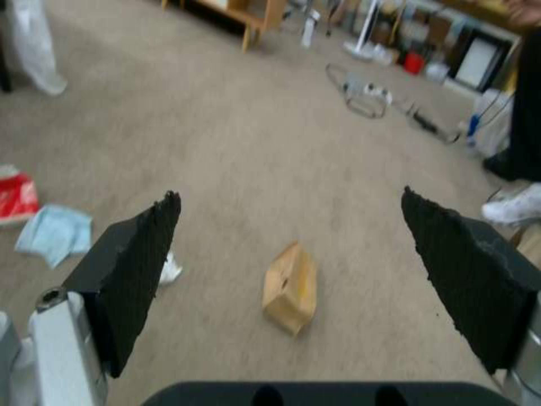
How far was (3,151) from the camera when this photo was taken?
0.724m

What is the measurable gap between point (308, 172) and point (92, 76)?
92.8 cm

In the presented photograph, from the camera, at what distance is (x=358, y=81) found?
2.124m

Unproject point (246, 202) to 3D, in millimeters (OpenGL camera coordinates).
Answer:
(-79, 1, -873)

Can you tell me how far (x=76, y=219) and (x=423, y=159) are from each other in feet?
5.304

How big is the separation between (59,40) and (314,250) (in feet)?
4.422

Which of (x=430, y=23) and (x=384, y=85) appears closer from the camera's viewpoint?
(x=384, y=85)

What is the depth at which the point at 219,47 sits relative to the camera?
184.9cm

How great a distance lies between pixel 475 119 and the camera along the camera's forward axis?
190.9cm

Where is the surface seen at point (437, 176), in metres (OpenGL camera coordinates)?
(0.882, 0.104, -1.450)

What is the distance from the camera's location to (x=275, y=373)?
550 millimetres

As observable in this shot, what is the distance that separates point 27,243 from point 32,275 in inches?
2.47

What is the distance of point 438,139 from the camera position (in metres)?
1.874

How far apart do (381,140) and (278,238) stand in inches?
40.75

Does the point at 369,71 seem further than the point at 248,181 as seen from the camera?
Yes

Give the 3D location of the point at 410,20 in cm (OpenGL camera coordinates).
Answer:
(181.4, 178.6, -356.0)

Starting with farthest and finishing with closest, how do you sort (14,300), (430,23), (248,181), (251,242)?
(430,23), (248,181), (251,242), (14,300)

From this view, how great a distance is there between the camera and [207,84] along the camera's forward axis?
4.566 feet

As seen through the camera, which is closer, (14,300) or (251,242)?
(14,300)

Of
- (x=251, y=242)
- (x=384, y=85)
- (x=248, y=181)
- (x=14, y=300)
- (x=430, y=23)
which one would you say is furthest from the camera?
(x=430, y=23)

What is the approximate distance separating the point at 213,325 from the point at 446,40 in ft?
15.136

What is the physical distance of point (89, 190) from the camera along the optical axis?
28.35 inches

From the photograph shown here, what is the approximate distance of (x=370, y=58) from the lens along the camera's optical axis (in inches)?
118.24
